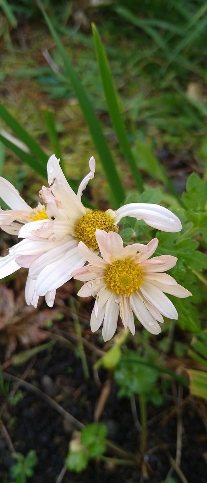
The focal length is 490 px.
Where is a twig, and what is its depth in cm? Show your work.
Location: (65, 412)
Opposite edges: (3, 372), (133, 459)
Size in the image = √((133 - 3)² + (459 - 372)²) = 156 px
Actual size ≈ 9.7 cm
Distance = focal length · actual size / size in the image = 490 · 9.7 / 156 = 30.5 cm
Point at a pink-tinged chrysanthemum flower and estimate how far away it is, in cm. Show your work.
Location: (128, 284)
Opposite edges: (79, 246), (176, 318)
Size in the image = √((176 - 79)² + (318 - 246)²) = 121 px
Actual size ≈ 4.9 cm
Distance = focal length · actual size / size in the image = 490 · 4.9 / 121 = 19.8 cm
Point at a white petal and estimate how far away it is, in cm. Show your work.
Location: (150, 215)
Opposite edges: (118, 208), (180, 223)
Size in the image = √((180 - 118)² + (223 - 208)²) = 64 px
Actual size ≈ 2.5 cm
Distance = focal length · actual size / size in the image = 490 · 2.5 / 64 = 19.1 cm
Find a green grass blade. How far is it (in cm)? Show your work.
Location: (115, 108)
Opposite edges: (93, 23), (141, 191)
Size in the image = √((141 - 93)² + (191 - 23)²) = 175 px
Actual size ≈ 9.5 cm
Distance = focal length · actual size / size in the image = 490 · 9.5 / 175 = 26.6 cm
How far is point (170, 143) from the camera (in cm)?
41.8
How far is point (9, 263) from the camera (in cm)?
21.1
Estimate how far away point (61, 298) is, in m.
0.343
